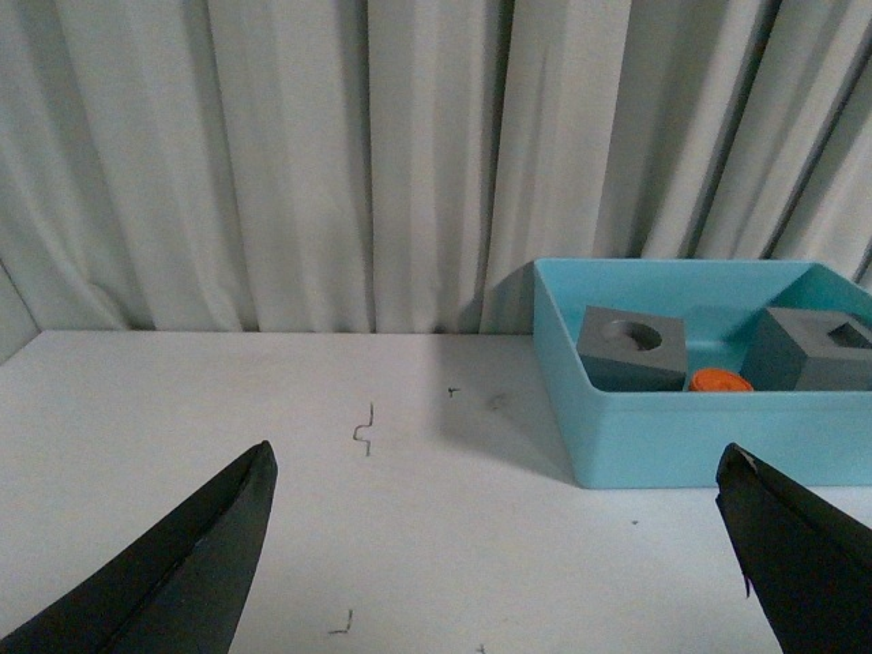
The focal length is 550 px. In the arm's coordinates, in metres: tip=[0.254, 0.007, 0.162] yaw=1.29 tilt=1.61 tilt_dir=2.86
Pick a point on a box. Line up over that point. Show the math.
Box: pixel (628, 439)
Going straight down, the gripper lands: below the picture
Gap right in the picture ≈ 0.139 m
Gap up in the picture ≈ 0.236 m
Picture right, in the arm's axes = (cos(yaw), sin(yaw)) = (cos(1.29), sin(1.29)) = (0.277, 0.961)
Picture up, in the arm's axes = (-sin(yaw), cos(yaw)) = (-0.961, 0.277)
Move = gap right × picture right + gap up × picture up = 0.139 × (0.277, 0.961) + 0.236 × (-0.961, 0.277) = (-0.188, 0.199) m
Goal = tip + move = (0.254, 0.007) + (-0.188, 0.199) = (0.066, 0.206) m
Distance to move = √((-0.188)² + 0.199²) = 0.274 m
Lined up to begin with (within 0.02 m)? 0.274 ≥ 0.02, so no
